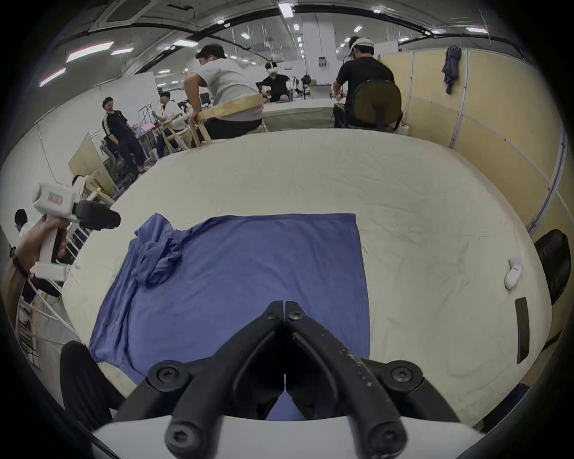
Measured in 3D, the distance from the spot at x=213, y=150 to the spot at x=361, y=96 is 106 centimeters.
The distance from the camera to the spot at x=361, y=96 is 88 centimeters.
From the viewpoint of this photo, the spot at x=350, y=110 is 105 centimeters away.
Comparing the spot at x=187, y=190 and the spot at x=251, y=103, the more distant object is the spot at x=251, y=103.
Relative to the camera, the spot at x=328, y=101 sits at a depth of 182 centimeters.
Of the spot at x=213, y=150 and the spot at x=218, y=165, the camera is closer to the spot at x=218, y=165.
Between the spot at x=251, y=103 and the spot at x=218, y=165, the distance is 65 centimeters.
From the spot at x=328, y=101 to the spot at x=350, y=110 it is 111 centimeters.
